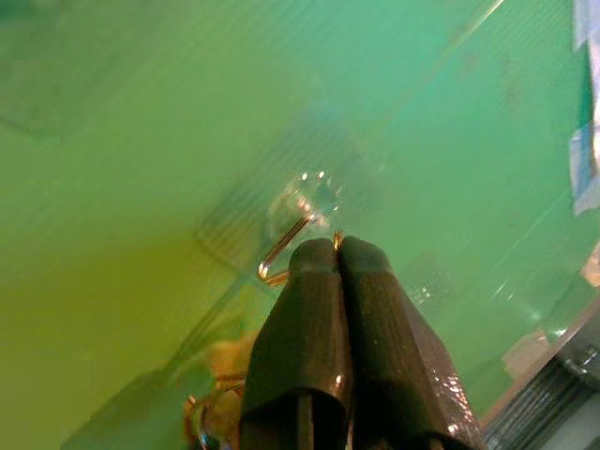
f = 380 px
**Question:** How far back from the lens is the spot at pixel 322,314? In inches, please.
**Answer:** Close to 2.6 in.

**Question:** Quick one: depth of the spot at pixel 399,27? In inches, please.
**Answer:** Roughly 4.2 in.

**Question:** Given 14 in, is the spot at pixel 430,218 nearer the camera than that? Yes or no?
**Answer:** yes

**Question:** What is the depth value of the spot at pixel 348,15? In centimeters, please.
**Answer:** I'd say 9.8 cm.

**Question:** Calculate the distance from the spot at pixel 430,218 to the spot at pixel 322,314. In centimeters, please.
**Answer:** I get 11.3 cm.

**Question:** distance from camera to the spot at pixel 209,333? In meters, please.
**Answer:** I'd say 0.124 m.

